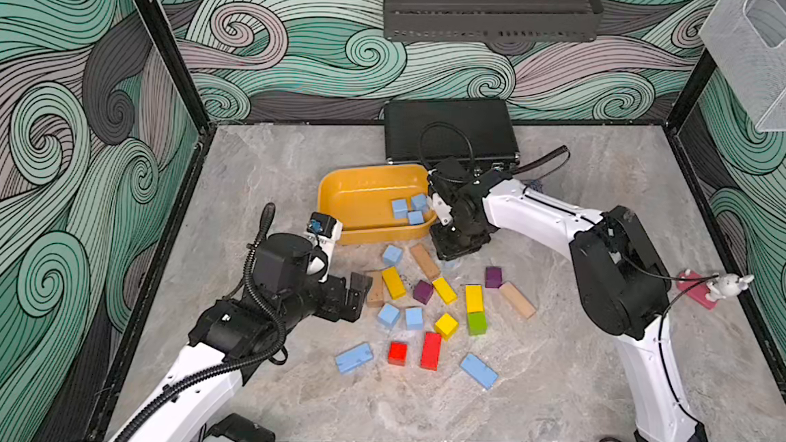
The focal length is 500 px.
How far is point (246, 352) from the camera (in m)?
0.530
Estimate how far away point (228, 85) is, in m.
1.200
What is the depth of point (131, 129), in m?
0.981
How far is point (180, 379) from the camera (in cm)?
49.5
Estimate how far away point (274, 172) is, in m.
1.137
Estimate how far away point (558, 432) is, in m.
0.791
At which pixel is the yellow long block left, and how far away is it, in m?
(395, 285), 0.952 m
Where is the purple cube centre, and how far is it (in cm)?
(422, 293), 92.9 cm
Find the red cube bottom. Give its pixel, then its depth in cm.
(397, 351), 84.7 cm
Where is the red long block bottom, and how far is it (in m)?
(431, 347), 0.879 m
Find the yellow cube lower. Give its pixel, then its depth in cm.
(447, 326), 88.4 cm
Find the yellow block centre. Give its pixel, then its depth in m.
(442, 285), 0.950 m
